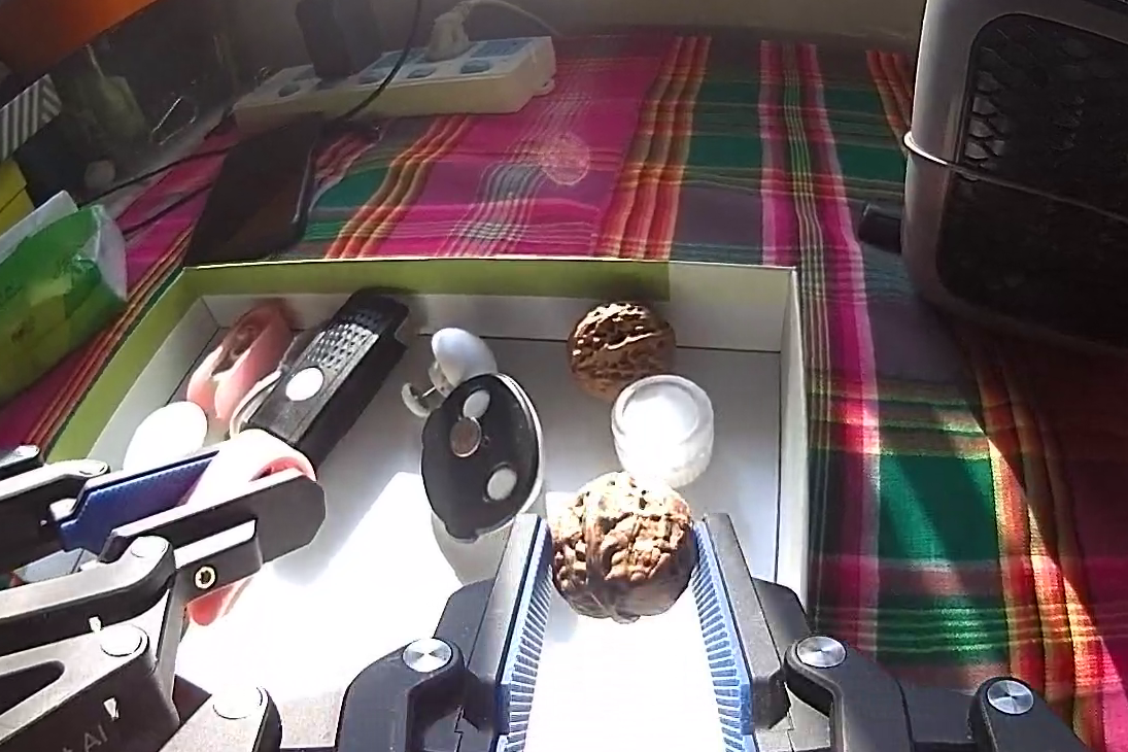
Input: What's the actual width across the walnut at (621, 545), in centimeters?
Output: About 2.6 cm
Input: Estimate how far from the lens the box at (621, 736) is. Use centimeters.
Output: About 12.9 cm
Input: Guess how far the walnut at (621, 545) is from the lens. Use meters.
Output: About 0.108 m
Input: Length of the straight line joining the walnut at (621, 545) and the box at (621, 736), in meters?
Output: About 0.058 m
